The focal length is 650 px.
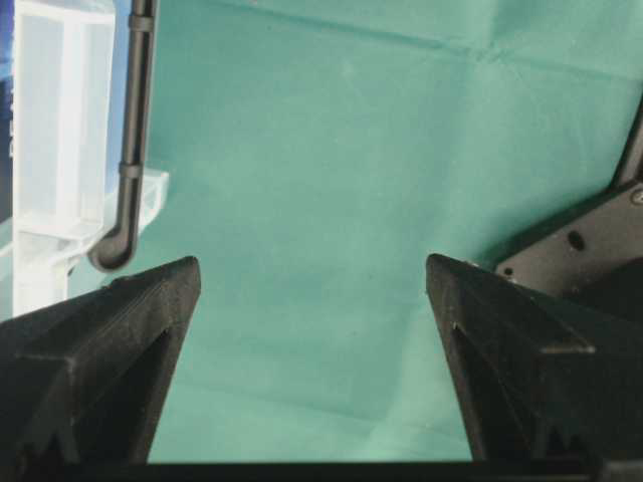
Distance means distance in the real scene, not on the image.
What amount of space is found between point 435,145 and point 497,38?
65 millimetres

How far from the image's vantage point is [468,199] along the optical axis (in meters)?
0.38

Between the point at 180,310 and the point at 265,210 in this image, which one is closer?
the point at 180,310

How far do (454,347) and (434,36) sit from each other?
0.822ft

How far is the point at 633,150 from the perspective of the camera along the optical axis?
14.29 inches

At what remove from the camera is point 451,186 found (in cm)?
38.0

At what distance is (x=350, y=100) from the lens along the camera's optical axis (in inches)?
14.42

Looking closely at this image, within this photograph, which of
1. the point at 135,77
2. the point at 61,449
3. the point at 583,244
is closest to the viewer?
the point at 61,449

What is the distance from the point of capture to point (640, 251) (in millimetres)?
348

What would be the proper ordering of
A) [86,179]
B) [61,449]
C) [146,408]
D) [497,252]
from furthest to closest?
[497,252] > [86,179] > [146,408] > [61,449]

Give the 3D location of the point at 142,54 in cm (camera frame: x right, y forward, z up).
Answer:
(-7.0, 26.0, 7.8)

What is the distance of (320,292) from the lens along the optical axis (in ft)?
1.35

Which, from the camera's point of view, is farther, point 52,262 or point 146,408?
point 52,262

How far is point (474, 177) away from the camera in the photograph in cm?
37.7

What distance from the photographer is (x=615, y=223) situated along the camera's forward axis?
344 millimetres

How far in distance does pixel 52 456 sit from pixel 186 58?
0.31 meters

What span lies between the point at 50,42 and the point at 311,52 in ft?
0.61

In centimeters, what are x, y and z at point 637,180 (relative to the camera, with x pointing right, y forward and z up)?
(17.8, 36.4, 3.9)

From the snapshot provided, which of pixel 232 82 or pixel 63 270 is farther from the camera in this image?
pixel 232 82

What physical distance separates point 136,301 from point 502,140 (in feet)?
0.97

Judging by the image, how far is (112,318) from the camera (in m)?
0.11

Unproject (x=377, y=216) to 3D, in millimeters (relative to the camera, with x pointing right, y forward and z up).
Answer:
(35, 390, 20)

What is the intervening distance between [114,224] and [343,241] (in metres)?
0.15
